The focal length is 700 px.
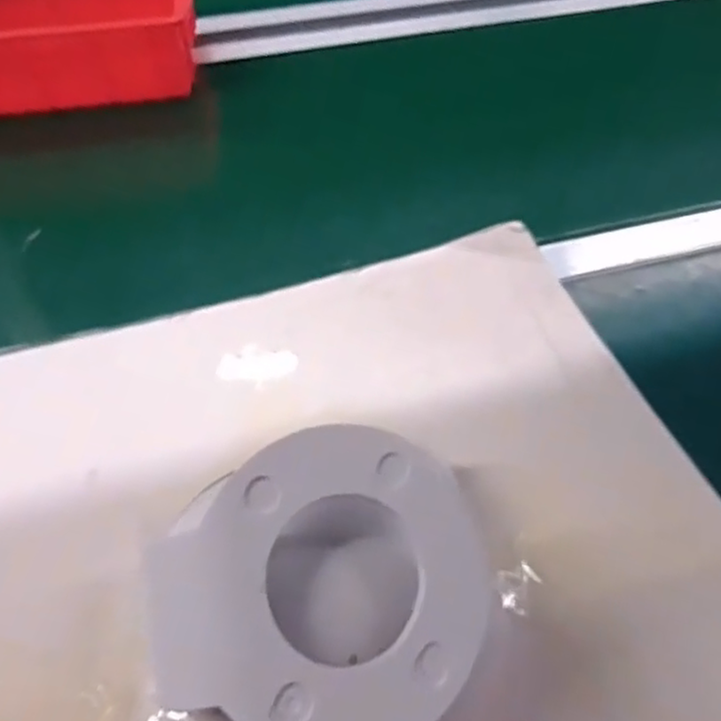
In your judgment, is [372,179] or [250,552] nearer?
[250,552]

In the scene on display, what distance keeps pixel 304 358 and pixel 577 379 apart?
172 millimetres

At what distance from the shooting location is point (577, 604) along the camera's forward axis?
339mm

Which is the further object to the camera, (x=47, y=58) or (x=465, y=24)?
(x=465, y=24)

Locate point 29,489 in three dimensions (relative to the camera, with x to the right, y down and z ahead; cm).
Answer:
(-17.7, 6.7, 39.8)

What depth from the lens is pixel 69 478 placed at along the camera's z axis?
0.405 meters

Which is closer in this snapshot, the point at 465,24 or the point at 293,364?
the point at 293,364

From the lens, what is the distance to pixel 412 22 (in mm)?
822

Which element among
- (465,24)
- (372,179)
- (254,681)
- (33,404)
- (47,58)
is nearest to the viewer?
(254,681)

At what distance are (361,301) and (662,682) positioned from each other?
0.283 meters

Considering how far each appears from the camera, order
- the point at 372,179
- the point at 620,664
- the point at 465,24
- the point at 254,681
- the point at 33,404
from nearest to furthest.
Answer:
the point at 254,681
the point at 620,664
the point at 33,404
the point at 465,24
the point at 372,179

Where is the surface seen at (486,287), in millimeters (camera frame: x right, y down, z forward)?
(89, -53, 482)

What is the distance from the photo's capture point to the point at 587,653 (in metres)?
0.326

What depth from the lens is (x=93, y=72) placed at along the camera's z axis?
2.192 ft

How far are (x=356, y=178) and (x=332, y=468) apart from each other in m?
0.762

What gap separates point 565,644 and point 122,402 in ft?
0.932

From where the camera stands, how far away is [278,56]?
2.701 feet

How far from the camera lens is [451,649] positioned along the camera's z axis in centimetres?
22.3

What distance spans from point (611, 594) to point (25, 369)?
0.374 metres

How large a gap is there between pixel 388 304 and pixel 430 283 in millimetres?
35

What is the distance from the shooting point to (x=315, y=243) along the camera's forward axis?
102.4 cm

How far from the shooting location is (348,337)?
0.467 m

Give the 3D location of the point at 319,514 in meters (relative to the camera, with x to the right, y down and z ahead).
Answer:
(-0.013, 0.050, 0.237)
